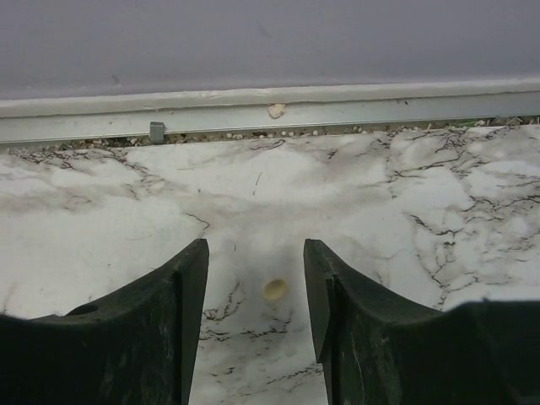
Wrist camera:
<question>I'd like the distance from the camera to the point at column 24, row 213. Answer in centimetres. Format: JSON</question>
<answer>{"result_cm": 17.5}</answer>
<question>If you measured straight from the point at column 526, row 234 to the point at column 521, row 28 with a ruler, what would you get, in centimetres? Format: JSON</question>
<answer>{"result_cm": 12.0}</answer>
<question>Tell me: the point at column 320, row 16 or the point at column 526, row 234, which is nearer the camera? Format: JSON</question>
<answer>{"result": "point at column 320, row 16"}</answer>
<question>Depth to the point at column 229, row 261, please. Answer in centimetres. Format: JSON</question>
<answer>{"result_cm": 17.8}</answer>
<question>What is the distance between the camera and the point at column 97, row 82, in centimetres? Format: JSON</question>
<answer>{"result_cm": 19.3}</answer>
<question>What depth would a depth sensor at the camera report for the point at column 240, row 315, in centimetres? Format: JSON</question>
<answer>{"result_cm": 17.2}</answer>
